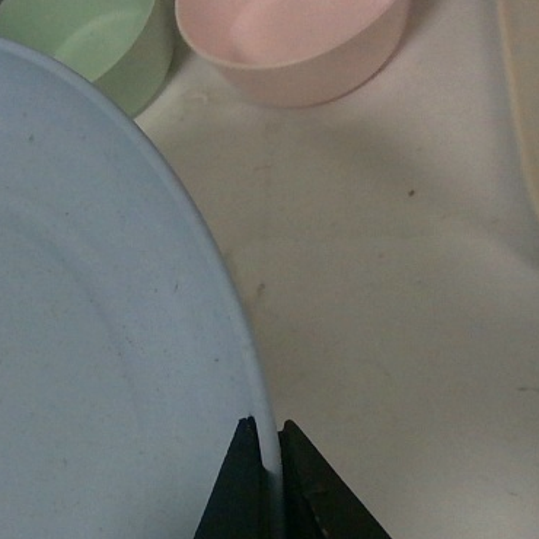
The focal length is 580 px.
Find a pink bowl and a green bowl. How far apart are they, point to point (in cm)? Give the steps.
Pink bowl: pixel (296, 9), depth: about 30.7 cm
Green bowl: pixel (93, 18), depth: about 35.8 cm
Gap across the image: about 11.9 cm
Depth gap = 35.8 - 30.7 = 5.1 cm
Total distance = sqrt(gap across the image^2 + depth gap^2) = sqrt(11.9^2 + 5.1^2) = 12.9 cm
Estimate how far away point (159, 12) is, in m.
0.30
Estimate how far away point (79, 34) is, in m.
0.36
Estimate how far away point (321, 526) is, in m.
0.07
